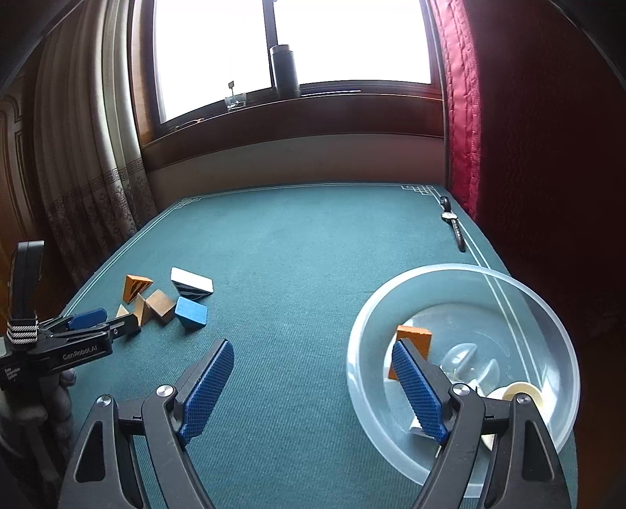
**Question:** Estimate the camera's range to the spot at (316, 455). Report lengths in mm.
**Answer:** Roughly 139 millimetres.

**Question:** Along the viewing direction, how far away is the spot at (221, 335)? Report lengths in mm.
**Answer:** Around 239 millimetres.

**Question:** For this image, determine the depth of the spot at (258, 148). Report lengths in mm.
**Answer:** 618 millimetres from the camera.

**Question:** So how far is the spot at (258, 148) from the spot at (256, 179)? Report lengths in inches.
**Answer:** ~3.8 inches

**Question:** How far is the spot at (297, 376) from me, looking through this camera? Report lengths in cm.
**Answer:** About 19.7 centimetres from the camera.

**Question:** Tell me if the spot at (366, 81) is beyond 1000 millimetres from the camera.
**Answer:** No.

